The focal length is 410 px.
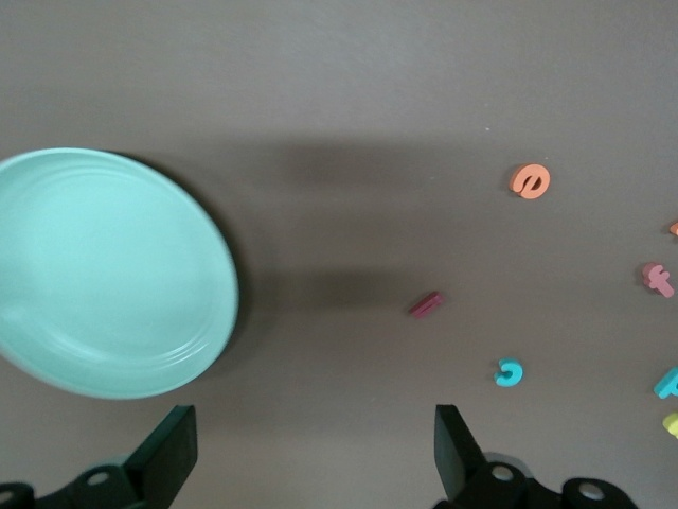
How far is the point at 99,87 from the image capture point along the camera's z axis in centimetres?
27.2

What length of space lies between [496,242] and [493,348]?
0.318ft

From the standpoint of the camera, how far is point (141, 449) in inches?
4.67

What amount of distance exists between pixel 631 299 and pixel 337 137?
0.908 ft

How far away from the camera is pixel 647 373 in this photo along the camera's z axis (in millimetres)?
366

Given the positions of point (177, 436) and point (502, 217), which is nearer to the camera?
point (177, 436)

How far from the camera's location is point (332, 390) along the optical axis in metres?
0.365

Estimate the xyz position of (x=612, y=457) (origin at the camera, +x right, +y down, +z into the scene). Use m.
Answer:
(0.267, 0.196, 0.402)

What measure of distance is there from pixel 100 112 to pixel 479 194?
27.3 cm

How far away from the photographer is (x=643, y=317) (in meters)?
0.345

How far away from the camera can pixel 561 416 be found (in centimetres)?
38.2

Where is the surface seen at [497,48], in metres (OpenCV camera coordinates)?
(0.102, -0.139, 0.269)

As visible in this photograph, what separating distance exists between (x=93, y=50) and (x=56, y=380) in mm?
248

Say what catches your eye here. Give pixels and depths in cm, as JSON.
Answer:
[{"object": "green plate", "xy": [105, 269], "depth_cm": 31.4}]

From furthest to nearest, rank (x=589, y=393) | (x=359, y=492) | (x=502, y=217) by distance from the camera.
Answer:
1. (x=359, y=492)
2. (x=589, y=393)
3. (x=502, y=217)

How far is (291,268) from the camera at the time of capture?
32.2 cm

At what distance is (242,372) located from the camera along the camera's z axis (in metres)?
0.356

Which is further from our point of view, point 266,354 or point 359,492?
point 359,492
